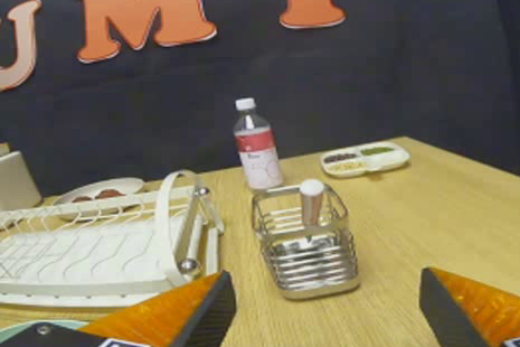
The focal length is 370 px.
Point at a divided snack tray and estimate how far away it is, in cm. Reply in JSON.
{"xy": [362, 157], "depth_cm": 67.8}
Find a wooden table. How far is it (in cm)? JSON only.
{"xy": [506, 227], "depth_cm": 37.9}
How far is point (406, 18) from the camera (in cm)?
84.0
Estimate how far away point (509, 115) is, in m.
0.900
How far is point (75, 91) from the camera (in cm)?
70.9
